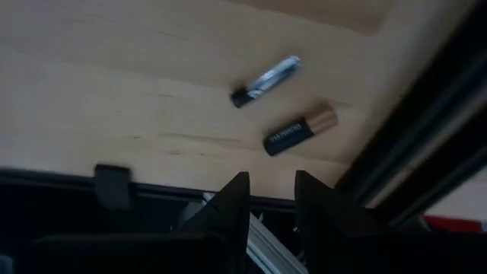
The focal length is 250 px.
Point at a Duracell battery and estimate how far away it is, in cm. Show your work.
Position in the image: (313, 124)
Opposite edges: (265, 147), (334, 114)
Size in pixels = sqrt((334 - 265)**2 + (147 - 114)**2) = 76 px
Actual size ~ 4.8 cm
Distance = focal length * actual size / size in pixels = 250 * 4.8 / 76 = 15.8 cm
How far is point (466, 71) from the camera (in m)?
0.117
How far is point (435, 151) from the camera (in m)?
0.171
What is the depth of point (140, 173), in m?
0.191
